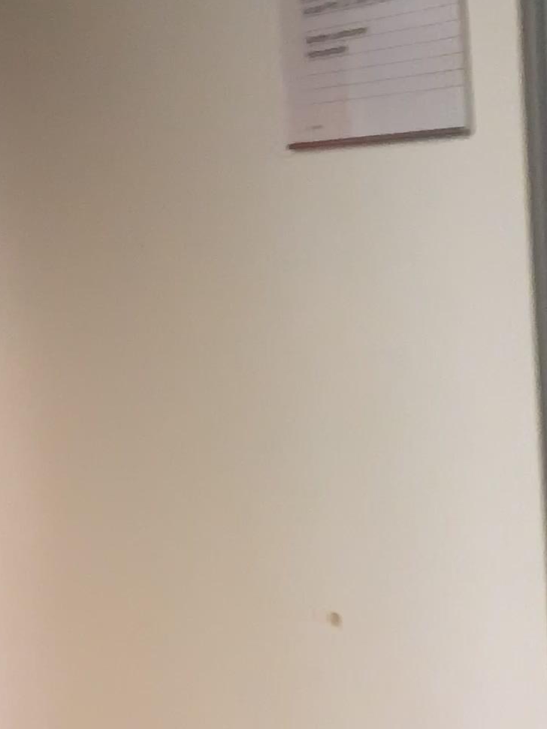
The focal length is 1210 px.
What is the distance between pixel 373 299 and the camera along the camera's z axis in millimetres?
1007

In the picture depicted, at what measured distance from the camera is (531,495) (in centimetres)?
91

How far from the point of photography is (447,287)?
0.94m

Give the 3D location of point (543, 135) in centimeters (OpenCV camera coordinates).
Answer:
(19, -16, 85)

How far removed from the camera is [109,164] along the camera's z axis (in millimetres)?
1293

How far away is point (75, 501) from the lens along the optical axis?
57.9 inches

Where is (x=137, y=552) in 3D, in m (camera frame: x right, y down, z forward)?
(-0.15, 0.21, 1.38)

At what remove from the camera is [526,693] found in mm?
946

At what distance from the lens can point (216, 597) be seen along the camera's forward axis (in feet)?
4.16

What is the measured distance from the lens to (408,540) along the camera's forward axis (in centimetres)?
103

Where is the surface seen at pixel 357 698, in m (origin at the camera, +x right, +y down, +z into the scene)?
(0.08, 0.31, 1.12)

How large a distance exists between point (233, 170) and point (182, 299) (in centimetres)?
16

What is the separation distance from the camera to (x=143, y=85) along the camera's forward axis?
4.01ft

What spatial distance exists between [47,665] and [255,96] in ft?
2.81
